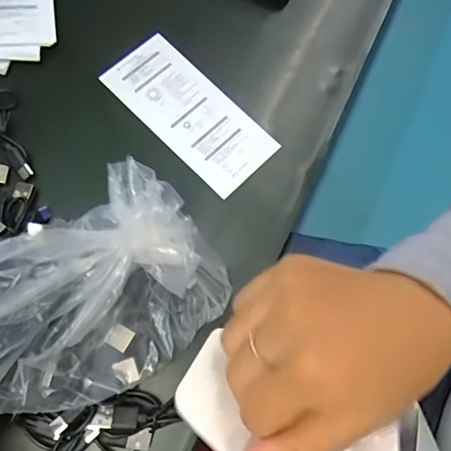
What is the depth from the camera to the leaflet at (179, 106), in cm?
31.1
